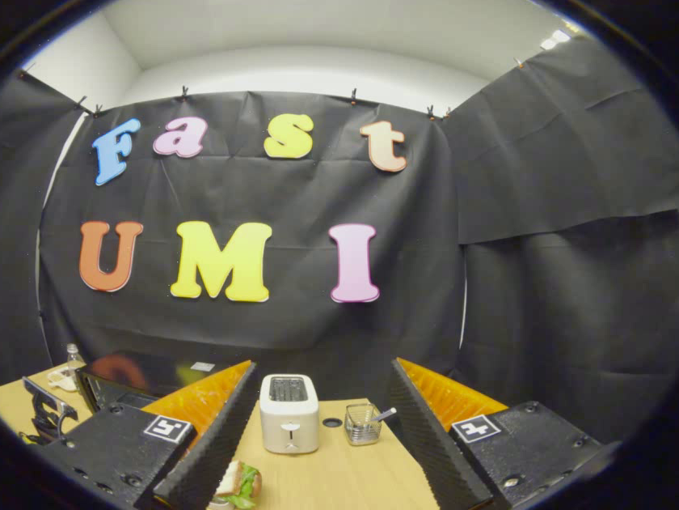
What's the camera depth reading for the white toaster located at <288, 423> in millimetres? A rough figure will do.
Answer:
396 millimeters
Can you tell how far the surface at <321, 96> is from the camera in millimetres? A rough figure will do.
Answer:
1031 millimeters
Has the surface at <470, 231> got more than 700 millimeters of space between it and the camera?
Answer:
Yes
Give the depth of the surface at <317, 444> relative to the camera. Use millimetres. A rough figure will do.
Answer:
421 millimeters
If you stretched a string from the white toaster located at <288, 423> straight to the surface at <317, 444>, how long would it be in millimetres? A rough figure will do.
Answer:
114 millimeters
